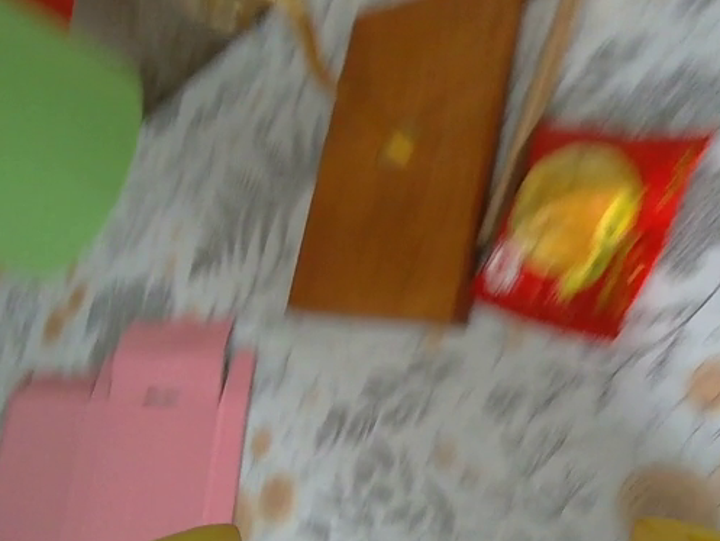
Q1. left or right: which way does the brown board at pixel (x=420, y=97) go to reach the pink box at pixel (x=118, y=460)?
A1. left

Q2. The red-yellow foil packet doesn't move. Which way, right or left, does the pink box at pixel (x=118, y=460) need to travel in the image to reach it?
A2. right

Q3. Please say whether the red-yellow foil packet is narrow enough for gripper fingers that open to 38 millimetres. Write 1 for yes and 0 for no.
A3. 0

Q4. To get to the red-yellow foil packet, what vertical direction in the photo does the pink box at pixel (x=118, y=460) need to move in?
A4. up

